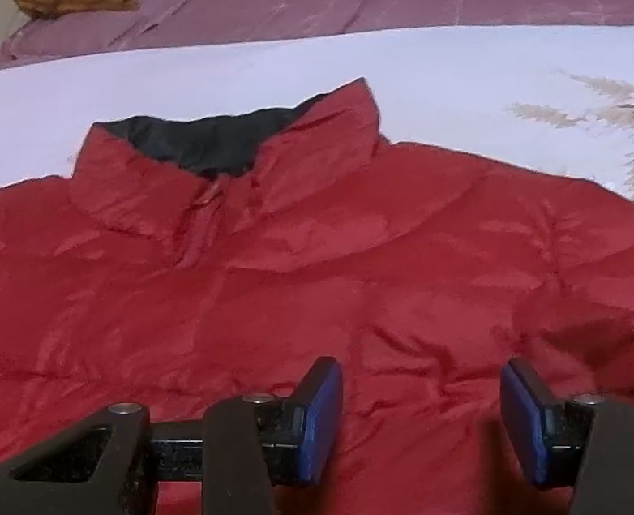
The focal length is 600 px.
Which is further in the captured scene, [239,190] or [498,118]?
[498,118]

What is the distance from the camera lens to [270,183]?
0.290 m

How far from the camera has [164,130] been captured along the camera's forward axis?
1.164 ft

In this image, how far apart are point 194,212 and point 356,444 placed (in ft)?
0.544

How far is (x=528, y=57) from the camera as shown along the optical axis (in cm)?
40.1

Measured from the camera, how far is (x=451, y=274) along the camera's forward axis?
0.762ft

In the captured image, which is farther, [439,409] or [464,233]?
[464,233]

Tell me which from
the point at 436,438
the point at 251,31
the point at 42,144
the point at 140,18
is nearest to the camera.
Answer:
the point at 436,438

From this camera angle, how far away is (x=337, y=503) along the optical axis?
0.522 ft

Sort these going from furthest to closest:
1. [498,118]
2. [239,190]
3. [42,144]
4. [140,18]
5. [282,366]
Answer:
[140,18] > [42,144] > [498,118] > [239,190] > [282,366]

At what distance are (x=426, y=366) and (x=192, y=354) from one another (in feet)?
0.256

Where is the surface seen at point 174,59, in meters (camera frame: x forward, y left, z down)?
(0.492, 0.126, -0.166)

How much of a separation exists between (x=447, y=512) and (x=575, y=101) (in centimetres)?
28.5

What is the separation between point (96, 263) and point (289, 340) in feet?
0.359

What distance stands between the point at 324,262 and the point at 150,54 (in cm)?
35.4

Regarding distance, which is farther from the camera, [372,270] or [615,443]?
[372,270]

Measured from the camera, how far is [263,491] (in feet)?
0.240

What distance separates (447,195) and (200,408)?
148 mm

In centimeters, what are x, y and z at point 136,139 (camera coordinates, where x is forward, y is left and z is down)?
(34.5, 10.9, -6.8)

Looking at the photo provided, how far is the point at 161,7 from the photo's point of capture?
154.2 centimetres

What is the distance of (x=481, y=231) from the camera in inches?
9.79

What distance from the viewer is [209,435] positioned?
0.294 feet

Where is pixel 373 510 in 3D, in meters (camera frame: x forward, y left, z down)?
(0.156, -0.013, 0.070)
